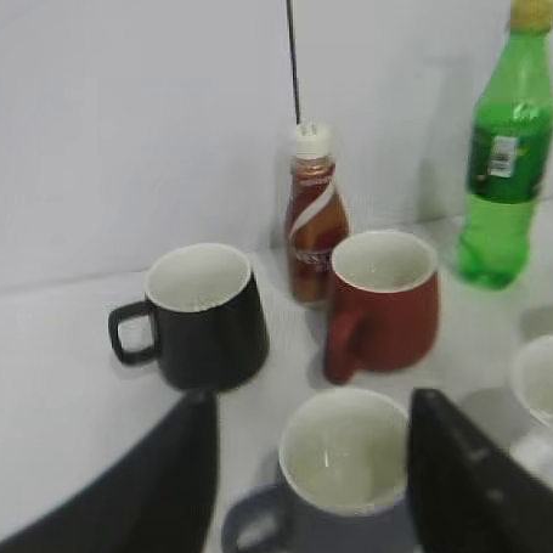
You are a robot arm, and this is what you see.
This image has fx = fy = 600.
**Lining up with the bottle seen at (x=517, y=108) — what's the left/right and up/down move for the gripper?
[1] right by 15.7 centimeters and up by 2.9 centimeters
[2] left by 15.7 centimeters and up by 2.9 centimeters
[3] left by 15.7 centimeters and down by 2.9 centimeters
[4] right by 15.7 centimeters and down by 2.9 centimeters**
[1] right by 15.7 centimeters and up by 2.9 centimeters

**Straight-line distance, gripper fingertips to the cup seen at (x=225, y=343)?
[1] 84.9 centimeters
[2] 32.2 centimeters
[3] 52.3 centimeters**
[2] 32.2 centimeters

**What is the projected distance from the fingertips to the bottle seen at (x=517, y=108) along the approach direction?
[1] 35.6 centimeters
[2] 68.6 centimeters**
[1] 35.6 centimeters

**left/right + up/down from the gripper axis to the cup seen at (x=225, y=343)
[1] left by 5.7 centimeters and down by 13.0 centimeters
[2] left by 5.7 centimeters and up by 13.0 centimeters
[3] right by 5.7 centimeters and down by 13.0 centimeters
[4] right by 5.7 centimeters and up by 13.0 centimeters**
[1] left by 5.7 centimeters and down by 13.0 centimeters

